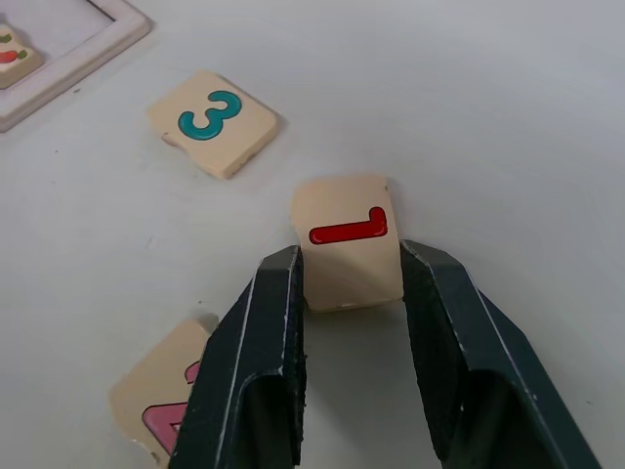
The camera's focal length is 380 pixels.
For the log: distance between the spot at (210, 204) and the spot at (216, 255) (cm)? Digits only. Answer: 1.7
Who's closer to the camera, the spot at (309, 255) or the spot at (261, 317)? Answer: spot at (261, 317)
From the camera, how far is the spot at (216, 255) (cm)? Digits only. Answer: 11.0
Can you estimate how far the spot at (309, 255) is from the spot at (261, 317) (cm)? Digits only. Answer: 3.5
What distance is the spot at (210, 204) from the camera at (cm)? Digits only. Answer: 11.7
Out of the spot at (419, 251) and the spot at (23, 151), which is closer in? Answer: spot at (419, 251)
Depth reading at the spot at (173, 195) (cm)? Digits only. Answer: 11.9
